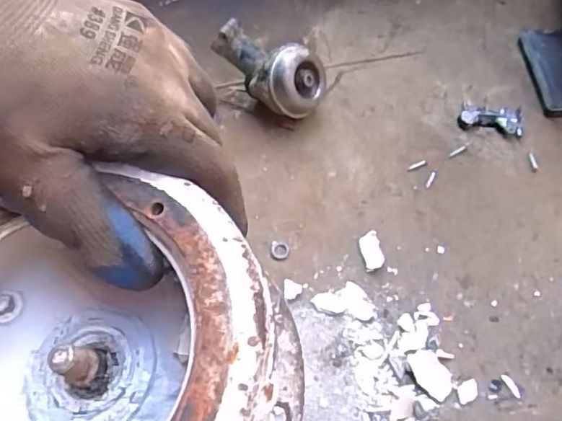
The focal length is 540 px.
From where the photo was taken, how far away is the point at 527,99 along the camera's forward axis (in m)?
0.59

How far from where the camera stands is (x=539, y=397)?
0.43m

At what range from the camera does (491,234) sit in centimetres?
50.7

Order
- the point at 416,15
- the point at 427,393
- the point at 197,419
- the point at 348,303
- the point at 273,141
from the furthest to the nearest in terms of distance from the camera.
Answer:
the point at 416,15
the point at 273,141
the point at 348,303
the point at 427,393
the point at 197,419

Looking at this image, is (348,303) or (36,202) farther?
(348,303)

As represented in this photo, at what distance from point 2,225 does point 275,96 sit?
38.3 centimetres

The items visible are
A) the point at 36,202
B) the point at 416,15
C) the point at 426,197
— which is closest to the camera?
the point at 36,202

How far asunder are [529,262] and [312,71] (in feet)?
0.93

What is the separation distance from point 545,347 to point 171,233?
37.3 centimetres

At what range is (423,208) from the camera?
52.7 cm

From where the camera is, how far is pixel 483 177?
540 mm

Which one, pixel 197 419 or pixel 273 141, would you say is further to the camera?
pixel 273 141

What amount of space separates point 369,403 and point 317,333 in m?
0.07

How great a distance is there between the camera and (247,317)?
185 mm

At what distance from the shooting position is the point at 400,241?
51.0 centimetres

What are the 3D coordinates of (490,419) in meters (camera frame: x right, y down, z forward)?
(0.165, 0.165, 0.422)

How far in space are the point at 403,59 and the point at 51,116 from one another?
20.78 inches

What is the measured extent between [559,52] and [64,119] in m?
0.58

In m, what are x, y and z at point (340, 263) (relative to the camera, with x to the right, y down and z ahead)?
(0.056, 0.050, 0.505)

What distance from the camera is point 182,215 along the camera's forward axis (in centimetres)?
20.3

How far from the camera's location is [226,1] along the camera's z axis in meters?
0.73

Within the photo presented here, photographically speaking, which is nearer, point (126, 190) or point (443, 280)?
point (126, 190)

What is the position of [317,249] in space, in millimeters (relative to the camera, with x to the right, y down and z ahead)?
(35, 38, 518)
